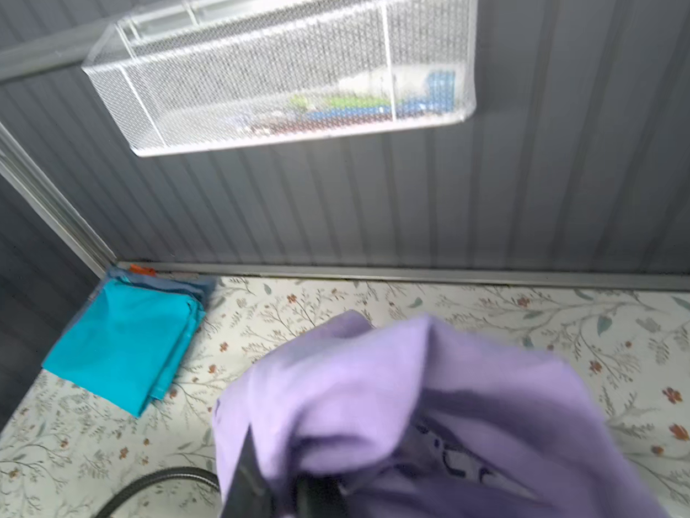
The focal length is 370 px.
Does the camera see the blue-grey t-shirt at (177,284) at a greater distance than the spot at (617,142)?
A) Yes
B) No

A

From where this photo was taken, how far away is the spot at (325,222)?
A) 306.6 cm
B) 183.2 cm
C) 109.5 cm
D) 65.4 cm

D

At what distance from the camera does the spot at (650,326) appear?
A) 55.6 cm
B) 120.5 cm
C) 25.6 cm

A

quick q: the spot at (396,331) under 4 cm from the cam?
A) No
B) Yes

A

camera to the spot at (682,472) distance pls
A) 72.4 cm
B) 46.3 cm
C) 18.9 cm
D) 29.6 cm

B

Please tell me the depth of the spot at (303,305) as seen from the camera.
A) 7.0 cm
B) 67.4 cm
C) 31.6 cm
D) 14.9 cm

B

